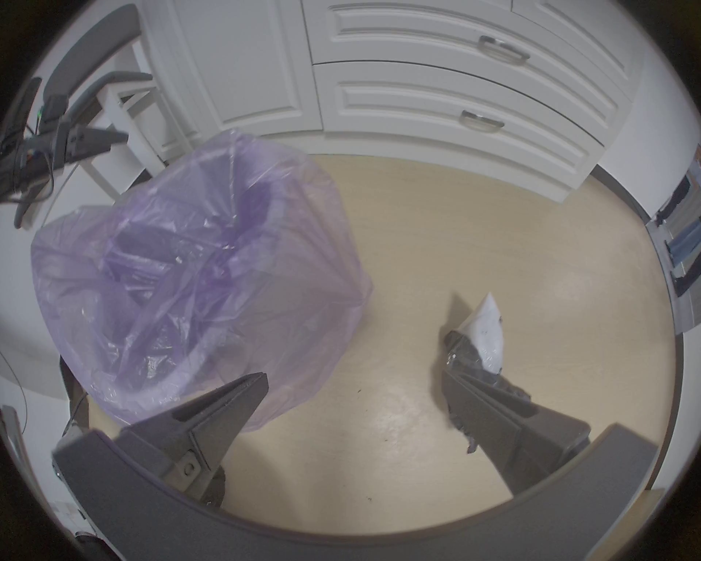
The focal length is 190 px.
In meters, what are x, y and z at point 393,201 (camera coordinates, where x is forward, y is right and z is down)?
(0.413, 0.099, -0.185)

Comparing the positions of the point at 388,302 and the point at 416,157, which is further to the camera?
the point at 416,157

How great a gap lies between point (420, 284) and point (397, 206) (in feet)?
0.633

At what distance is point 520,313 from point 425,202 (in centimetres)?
31.2

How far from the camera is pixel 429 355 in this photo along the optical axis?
10.82 inches

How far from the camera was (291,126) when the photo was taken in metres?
0.431

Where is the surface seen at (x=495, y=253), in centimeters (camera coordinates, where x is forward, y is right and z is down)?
(34.0, 30.9, -5.9)

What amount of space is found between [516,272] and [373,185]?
0.383m

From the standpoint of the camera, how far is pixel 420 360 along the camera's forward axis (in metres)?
0.273

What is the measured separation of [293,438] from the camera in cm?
23.4

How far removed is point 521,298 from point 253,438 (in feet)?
1.810

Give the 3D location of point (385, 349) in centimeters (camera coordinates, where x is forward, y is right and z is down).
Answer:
(28.5, 5.5, 10.6)

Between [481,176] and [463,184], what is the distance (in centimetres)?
9.6

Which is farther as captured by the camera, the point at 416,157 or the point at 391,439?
the point at 416,157

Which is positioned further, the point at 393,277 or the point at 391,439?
the point at 393,277

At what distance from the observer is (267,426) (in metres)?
0.241

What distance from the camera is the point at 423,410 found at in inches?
9.48

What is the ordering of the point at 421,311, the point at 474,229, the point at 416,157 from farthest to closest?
the point at 416,157, the point at 474,229, the point at 421,311

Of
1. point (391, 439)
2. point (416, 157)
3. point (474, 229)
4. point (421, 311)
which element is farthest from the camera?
point (416, 157)

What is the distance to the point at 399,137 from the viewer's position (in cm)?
42.0

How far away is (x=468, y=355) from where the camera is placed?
0.707 ft

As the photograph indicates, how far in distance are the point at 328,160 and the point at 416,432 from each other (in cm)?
66.2

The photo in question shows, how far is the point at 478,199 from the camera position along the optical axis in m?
0.406
